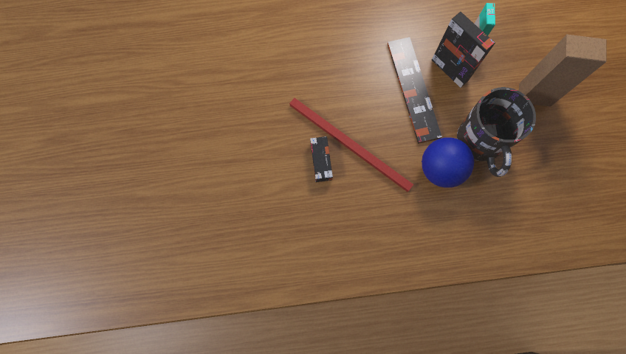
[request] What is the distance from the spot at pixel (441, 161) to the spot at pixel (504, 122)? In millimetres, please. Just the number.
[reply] 130
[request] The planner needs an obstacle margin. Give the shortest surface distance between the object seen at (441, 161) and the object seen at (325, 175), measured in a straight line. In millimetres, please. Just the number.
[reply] 119
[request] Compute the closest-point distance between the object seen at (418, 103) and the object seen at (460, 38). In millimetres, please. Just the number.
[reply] 22
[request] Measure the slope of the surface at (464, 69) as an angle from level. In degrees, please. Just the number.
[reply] 90
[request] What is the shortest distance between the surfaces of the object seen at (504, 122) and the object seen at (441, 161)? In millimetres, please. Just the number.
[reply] 6
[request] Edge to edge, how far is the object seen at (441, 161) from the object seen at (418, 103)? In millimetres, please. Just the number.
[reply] 17
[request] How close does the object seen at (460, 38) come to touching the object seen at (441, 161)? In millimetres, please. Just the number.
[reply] 94
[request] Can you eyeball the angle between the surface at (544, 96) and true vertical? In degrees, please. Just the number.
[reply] 0
